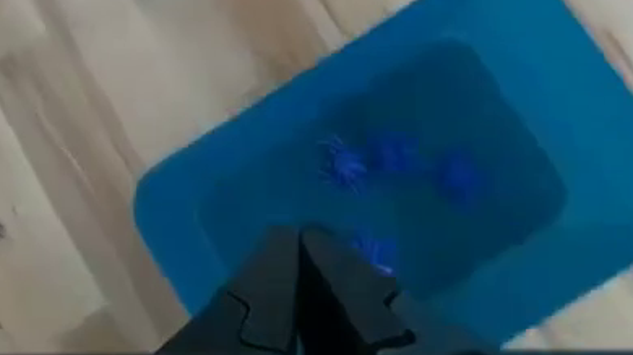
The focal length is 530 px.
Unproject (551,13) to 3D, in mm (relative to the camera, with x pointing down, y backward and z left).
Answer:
(-64, -216, -91)

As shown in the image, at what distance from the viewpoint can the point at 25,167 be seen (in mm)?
263

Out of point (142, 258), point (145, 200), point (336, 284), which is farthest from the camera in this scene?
point (142, 258)

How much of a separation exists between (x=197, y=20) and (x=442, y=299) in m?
0.188

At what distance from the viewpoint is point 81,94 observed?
0.266m

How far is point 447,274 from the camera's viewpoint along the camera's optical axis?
26.8 centimetres

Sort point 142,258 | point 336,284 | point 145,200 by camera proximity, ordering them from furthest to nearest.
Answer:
point 142,258, point 145,200, point 336,284

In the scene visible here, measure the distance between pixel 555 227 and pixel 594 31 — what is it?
0.100m

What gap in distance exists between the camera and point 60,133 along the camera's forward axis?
265 mm

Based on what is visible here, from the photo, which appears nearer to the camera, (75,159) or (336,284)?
(336,284)

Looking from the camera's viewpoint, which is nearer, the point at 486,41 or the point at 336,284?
the point at 336,284

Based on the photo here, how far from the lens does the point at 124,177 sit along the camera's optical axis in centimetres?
26.5

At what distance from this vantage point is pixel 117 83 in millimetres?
267

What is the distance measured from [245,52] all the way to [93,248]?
0.424 ft

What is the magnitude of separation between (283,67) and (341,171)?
0.201 feet

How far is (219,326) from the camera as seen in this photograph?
0.063 meters

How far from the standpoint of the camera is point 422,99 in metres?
0.272

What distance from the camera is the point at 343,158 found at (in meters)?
0.267

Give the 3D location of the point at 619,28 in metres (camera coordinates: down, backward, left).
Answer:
(-0.074, -0.277, -0.148)

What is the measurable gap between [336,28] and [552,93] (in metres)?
0.110

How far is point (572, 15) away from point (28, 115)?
0.845 ft

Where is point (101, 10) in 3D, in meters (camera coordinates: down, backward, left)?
(-0.090, -0.268, 0.116)
